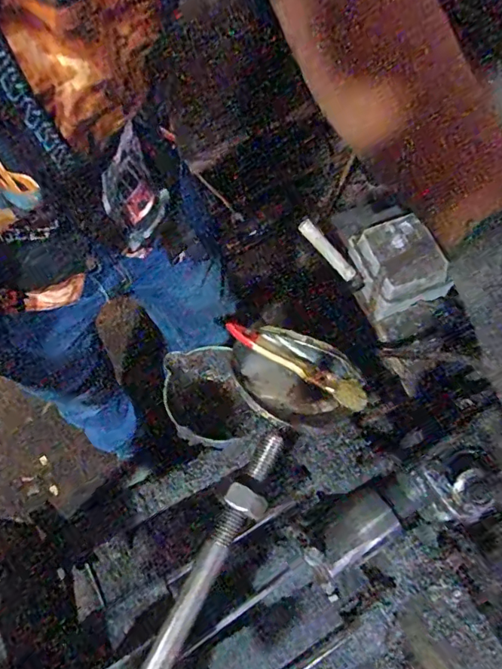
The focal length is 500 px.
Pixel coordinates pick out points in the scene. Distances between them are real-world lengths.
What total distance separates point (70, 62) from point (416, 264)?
1.688 ft

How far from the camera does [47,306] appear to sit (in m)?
0.510

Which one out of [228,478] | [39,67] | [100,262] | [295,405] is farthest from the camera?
[228,478]

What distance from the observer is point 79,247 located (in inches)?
18.58

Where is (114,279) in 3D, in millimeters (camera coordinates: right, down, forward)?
(-160, -64, 581)

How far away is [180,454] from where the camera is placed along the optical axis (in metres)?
0.637

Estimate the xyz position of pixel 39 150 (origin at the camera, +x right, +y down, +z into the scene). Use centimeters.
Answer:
(-11.8, -10.2, 27.8)

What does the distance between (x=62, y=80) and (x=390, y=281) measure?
500 mm

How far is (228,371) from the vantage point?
627mm

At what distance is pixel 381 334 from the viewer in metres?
0.717

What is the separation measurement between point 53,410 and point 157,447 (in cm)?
13.9

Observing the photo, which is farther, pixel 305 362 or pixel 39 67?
pixel 305 362

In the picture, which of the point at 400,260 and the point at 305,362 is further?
the point at 400,260

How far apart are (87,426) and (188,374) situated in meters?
0.142

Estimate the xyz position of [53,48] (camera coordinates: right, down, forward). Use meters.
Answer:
(-0.097, -0.139, 0.247)

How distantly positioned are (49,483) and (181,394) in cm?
18.3

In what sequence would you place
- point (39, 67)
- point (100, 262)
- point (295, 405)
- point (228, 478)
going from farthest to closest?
point (228, 478), point (295, 405), point (100, 262), point (39, 67)

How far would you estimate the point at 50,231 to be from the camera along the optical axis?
1.346 ft

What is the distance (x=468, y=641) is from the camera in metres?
0.483

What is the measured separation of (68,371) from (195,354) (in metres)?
0.158

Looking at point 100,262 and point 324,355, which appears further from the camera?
point 324,355

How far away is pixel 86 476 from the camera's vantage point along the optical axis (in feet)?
1.925

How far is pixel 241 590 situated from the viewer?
58.8 cm
